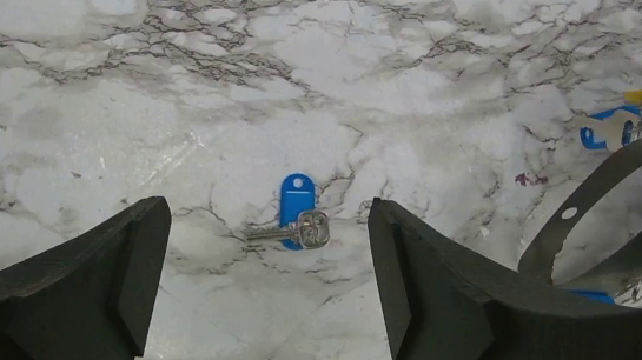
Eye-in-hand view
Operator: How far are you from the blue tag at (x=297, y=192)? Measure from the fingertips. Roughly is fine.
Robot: The fingertips are 6 in from the blue tag at (x=297, y=192).
